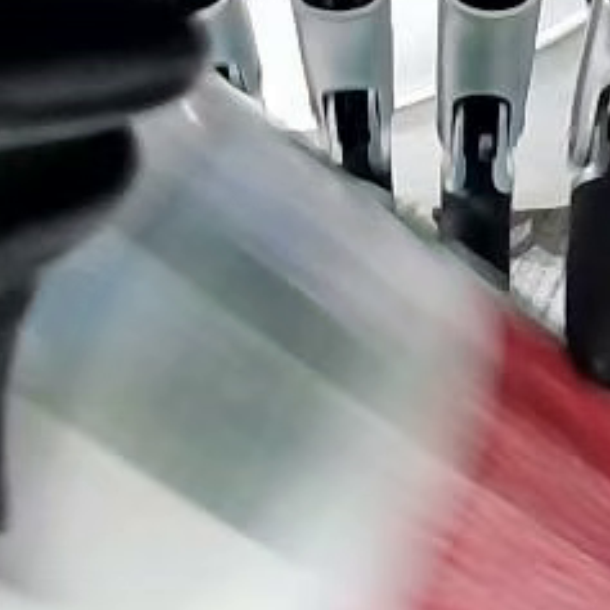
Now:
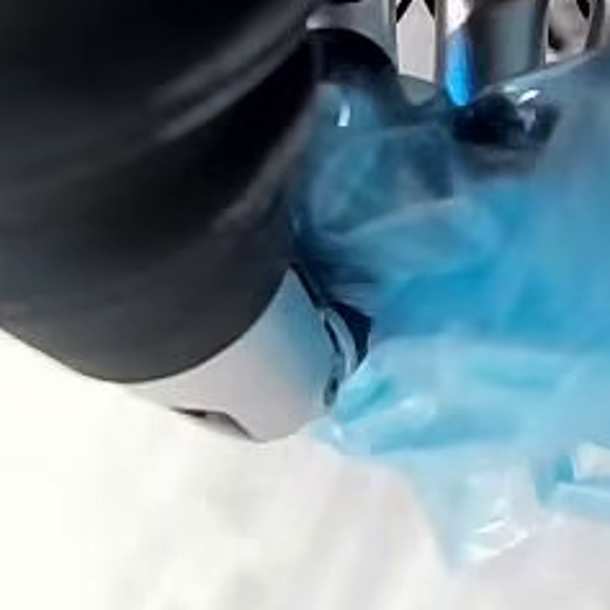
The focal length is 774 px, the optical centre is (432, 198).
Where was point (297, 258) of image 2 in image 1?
on the gripper
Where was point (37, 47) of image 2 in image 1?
on the gripper
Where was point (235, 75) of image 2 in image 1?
on the gripper
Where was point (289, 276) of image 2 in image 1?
on the gripper
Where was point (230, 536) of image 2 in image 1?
out of view
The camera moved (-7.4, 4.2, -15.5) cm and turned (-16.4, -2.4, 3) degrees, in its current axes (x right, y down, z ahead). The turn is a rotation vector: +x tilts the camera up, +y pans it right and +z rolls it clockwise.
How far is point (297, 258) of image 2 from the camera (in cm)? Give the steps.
Match in image 1: it moves with the camera, so can't triangulate
Depth by eye ≈ 9.3 cm
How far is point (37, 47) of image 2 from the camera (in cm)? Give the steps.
Match in image 1: it moves with the camera, so can't triangulate
Depth by eye ≈ 4.7 cm
